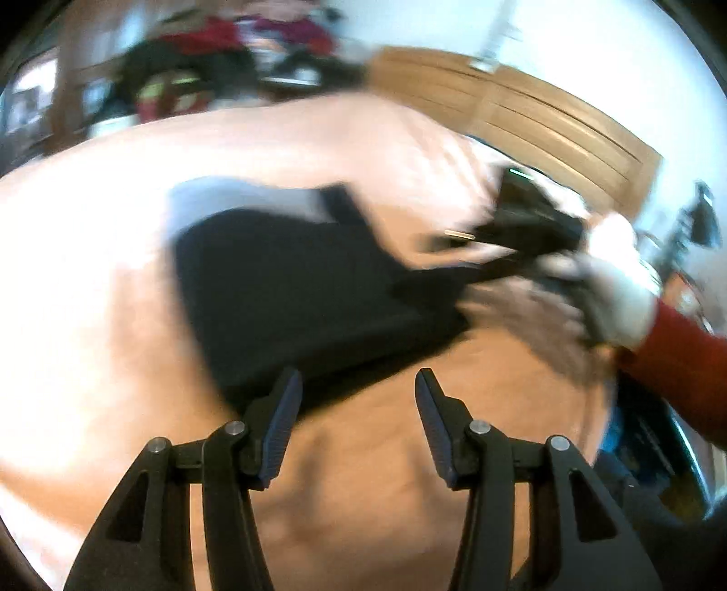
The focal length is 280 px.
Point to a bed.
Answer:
[91,296]

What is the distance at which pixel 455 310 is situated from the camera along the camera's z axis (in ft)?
0.926

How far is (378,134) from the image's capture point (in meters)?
0.744

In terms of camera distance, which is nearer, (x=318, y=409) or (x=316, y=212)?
(x=318, y=409)

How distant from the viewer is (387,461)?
0.166 meters

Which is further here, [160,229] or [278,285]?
[160,229]

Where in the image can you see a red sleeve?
(682,363)

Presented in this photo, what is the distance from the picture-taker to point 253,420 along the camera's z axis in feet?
0.243

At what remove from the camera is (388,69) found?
3.511ft

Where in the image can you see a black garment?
[291, 282]

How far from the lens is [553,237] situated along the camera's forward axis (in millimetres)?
209

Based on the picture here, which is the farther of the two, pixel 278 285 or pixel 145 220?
pixel 145 220

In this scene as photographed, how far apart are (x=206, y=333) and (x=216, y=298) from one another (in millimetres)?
35

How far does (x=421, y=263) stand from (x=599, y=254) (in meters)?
0.230

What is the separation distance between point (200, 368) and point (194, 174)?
0.418m

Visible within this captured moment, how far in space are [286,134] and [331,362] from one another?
73.3cm

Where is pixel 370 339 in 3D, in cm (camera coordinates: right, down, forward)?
(0.7, 2.7, 21.5)

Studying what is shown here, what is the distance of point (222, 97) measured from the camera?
3.143 feet

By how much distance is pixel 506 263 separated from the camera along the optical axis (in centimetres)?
27.5

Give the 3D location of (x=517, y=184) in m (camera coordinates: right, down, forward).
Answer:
(0.168, -0.128, 0.248)
